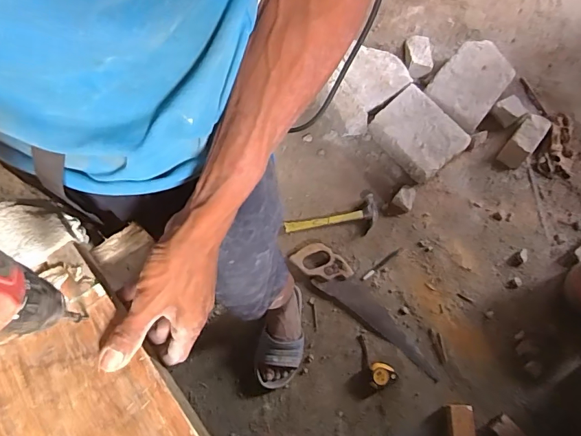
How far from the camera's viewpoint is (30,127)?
295 mm

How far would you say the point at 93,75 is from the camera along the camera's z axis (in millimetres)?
256

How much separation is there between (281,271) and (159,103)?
0.448 m

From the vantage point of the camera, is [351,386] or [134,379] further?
[351,386]

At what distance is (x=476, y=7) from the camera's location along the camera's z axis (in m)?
1.679

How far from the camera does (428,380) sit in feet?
3.802

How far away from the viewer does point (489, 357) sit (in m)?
1.189

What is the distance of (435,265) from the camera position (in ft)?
4.143

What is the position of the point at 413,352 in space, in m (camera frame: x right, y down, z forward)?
(0.337, 0.367, 1.164)

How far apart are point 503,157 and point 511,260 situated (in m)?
0.356

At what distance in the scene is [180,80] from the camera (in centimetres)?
31.5

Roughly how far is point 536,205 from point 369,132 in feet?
1.899

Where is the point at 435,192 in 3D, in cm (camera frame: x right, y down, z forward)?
(46.2, -8.2, 135.3)

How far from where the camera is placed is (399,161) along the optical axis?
1343mm

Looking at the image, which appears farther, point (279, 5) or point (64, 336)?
point (64, 336)

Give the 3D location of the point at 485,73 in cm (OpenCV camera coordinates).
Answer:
(65.4, -48.5, 142.8)

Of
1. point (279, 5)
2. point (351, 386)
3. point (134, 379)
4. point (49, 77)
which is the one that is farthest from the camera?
point (351, 386)

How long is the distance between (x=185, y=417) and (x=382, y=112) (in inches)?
46.28

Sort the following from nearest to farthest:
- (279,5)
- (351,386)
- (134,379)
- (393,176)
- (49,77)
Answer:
1. (49,77)
2. (279,5)
3. (134,379)
4. (351,386)
5. (393,176)

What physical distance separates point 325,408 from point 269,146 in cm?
98.3

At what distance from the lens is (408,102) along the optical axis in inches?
53.88

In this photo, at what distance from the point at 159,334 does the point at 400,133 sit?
1077mm
